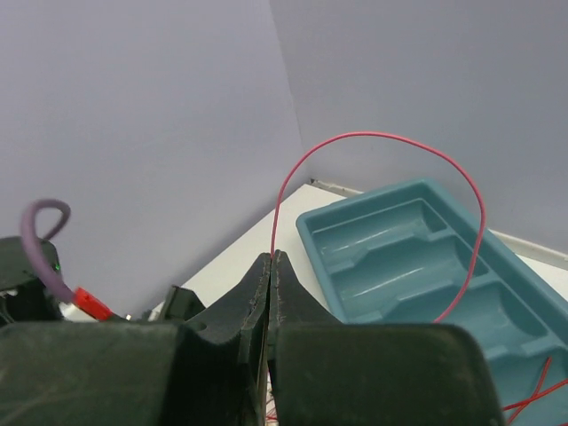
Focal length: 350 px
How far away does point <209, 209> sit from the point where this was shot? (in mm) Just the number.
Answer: 798
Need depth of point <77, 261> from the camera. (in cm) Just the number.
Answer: 62.4
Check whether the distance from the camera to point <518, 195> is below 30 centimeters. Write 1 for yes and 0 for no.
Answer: 0
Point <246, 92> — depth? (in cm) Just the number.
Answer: 76.7
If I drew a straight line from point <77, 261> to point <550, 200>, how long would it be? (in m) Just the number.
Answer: 0.834
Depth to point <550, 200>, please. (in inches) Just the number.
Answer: 23.3
